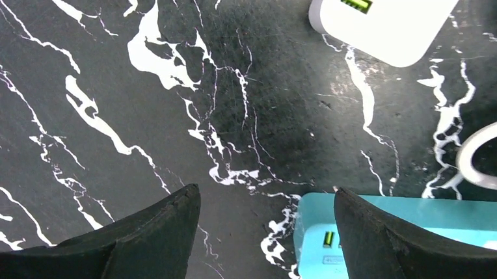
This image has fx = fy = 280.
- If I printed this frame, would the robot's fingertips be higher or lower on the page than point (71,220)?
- In the frame, the robot's fingertips appear higher than point (71,220).
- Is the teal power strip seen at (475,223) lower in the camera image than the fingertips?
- Yes.
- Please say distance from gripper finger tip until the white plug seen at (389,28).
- Estimated at 9.4 cm.
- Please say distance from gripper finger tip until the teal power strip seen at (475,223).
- Estimated at 13.0 cm.
